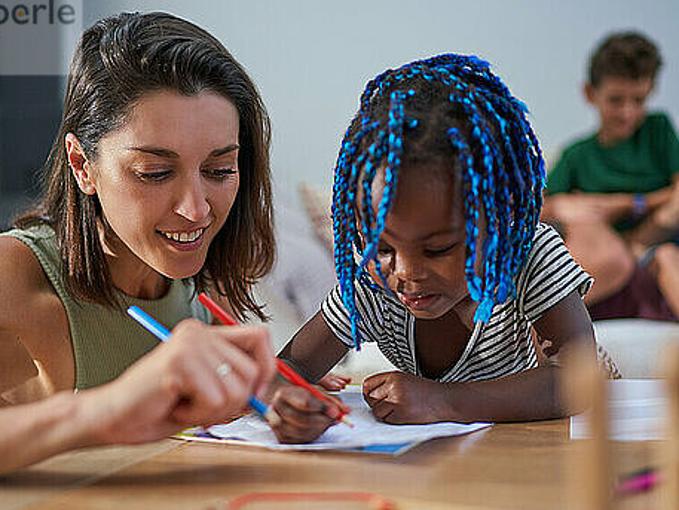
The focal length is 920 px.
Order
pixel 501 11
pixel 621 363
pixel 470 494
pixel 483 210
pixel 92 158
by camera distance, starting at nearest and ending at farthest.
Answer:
pixel 470 494
pixel 483 210
pixel 92 158
pixel 621 363
pixel 501 11

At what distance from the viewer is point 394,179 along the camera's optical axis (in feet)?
3.00

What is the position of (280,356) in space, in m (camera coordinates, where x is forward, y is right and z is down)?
(1.17, -0.08, 0.13)

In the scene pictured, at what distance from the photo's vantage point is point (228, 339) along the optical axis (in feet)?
2.44

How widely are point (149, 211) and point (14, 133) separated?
87.0 inches

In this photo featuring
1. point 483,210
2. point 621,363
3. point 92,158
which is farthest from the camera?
point 621,363

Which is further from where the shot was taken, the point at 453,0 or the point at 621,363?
the point at 453,0

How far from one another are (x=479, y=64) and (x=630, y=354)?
1.67 m

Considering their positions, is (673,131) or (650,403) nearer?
(650,403)

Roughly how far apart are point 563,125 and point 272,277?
3.29ft

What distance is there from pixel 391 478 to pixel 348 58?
2.33m

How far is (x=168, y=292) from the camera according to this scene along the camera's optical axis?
1.35m

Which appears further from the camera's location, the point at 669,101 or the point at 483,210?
the point at 669,101

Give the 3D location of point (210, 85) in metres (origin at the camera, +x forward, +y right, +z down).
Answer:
(1.14, -0.16, -0.21)

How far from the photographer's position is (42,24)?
3058 millimetres

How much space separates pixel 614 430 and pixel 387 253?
0.94 ft

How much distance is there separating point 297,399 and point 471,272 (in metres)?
0.23

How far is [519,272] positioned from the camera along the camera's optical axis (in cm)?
111

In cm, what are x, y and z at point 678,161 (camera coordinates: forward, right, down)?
(280, 101, -28)

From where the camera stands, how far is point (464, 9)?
2.90 m

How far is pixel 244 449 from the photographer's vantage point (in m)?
0.82

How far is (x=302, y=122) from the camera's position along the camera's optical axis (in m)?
2.90

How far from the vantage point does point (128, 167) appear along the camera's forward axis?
1.09 m
